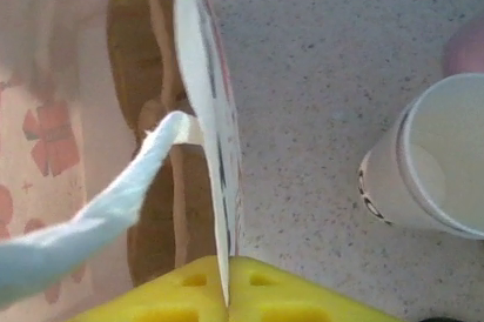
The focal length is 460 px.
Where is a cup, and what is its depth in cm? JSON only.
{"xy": [470, 163], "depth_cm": 29.7}
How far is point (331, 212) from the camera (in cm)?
35.1
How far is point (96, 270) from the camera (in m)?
0.329
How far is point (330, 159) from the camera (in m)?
0.364
